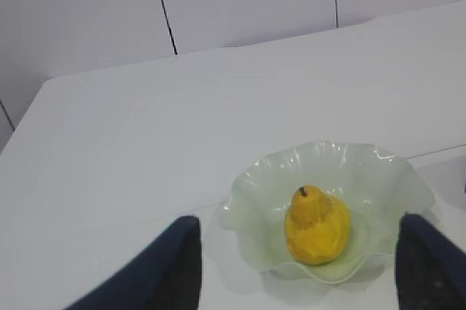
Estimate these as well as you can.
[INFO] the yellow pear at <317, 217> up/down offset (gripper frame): down 163 mm
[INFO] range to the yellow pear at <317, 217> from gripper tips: 318 mm
